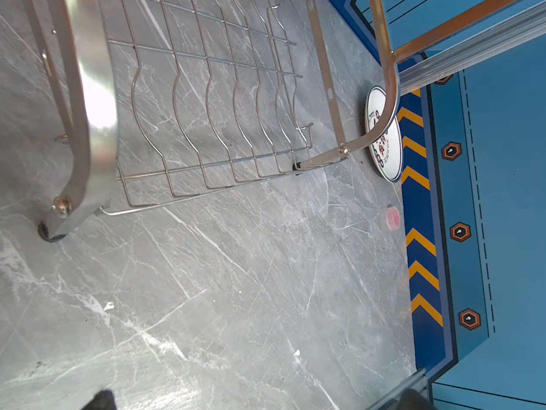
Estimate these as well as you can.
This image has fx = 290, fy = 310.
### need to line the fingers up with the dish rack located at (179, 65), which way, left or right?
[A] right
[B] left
B

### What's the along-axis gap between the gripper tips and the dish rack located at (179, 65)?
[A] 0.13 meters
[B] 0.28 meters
B

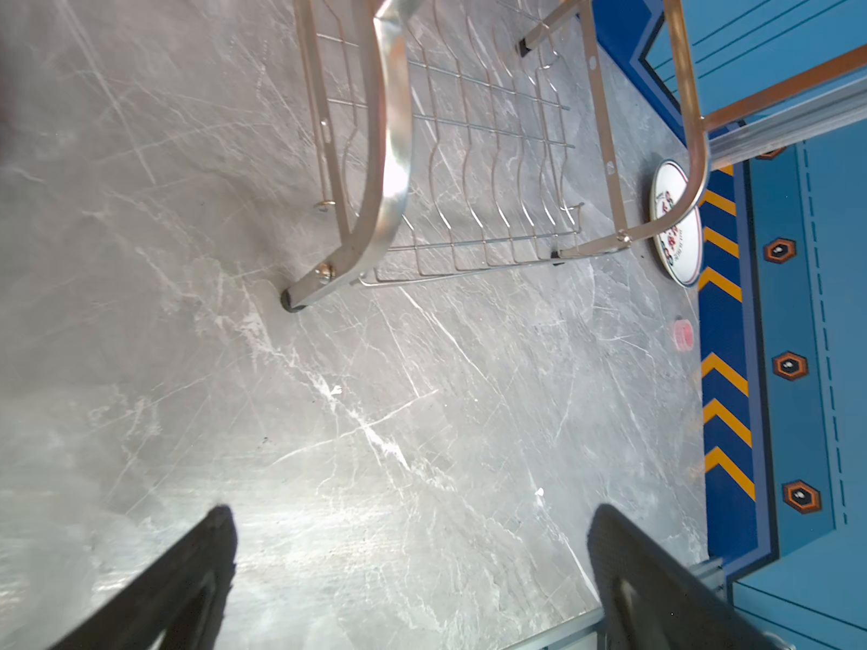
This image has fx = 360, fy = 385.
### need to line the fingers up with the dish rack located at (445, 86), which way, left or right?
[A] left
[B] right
B

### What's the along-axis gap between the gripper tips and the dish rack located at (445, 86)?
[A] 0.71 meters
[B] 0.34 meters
B

